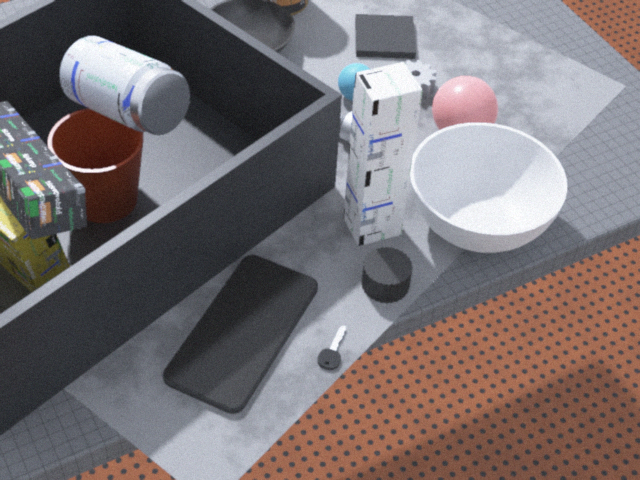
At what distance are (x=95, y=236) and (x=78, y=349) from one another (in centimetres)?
15.6

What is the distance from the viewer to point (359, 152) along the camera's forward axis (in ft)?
3.092

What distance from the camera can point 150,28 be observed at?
1.129 meters

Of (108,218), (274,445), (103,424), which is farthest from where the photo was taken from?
(274,445)

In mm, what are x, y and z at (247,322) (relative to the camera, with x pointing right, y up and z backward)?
(-63, -72, -940)

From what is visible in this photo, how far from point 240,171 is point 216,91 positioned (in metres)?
0.214

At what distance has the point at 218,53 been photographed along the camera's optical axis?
106.3cm

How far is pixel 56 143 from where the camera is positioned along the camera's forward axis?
98.5 centimetres

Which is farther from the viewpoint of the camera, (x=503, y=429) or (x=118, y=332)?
(x=503, y=429)

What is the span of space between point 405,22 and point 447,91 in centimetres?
18.5

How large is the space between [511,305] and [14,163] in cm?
124.9

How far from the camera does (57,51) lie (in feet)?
3.577

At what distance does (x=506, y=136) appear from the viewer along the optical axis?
1.044 meters

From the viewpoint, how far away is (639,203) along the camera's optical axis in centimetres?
106.7

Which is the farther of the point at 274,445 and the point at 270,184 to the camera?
the point at 274,445

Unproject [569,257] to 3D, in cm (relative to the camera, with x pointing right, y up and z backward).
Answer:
(24.0, -1.7, -103.4)

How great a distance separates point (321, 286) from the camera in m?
0.980
